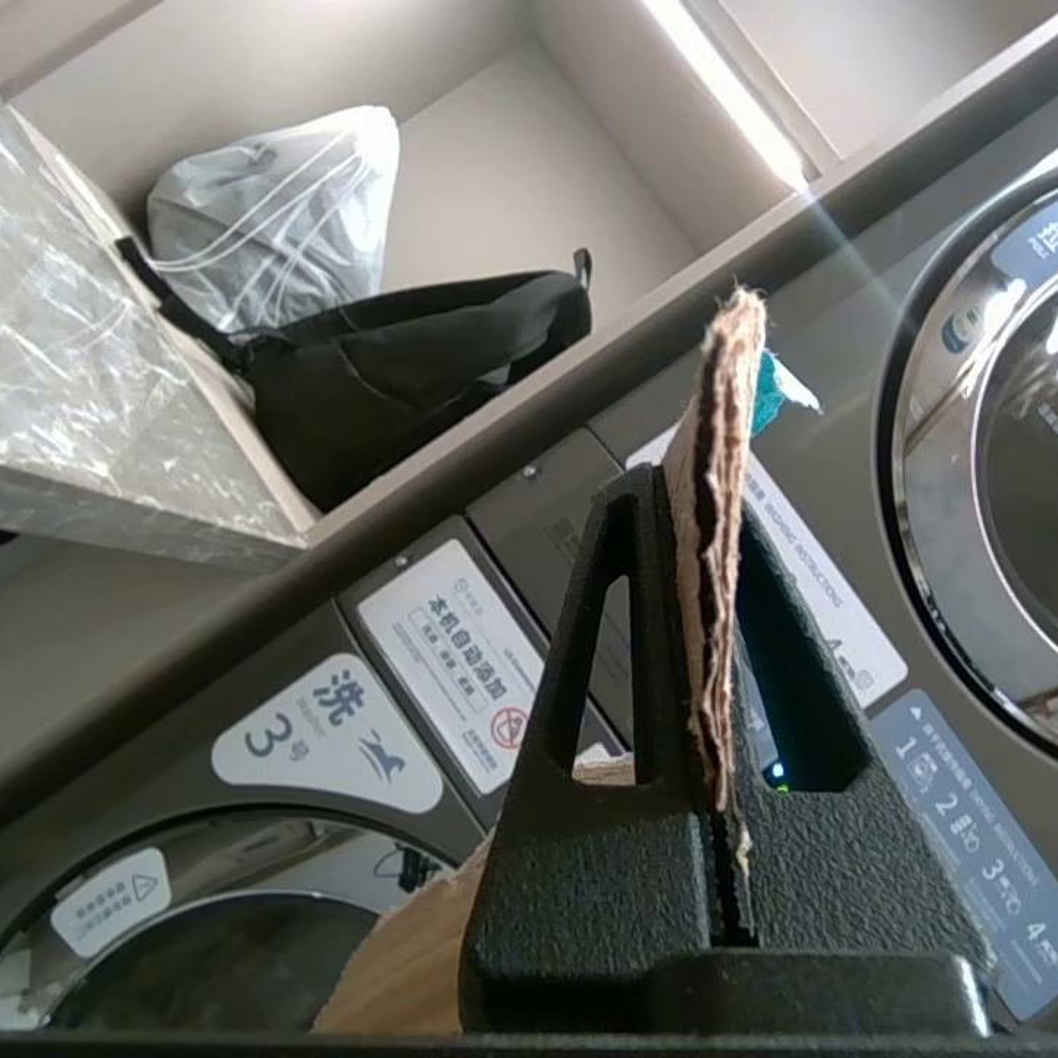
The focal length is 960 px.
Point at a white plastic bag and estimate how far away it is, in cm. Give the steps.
Position in the image: (268, 210)
Endpoints: (258, 136), (309, 315)
Apparent span = √((309 − 258)² + (315 − 136)²) = 186 px
Real span ≈ 19.9 cm
Depth = focal length × real span ÷ apparent span = 960 × 19.9 ÷ 186 = 102.7 cm
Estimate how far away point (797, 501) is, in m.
0.748
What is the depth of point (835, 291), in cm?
76.7
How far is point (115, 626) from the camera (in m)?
0.797
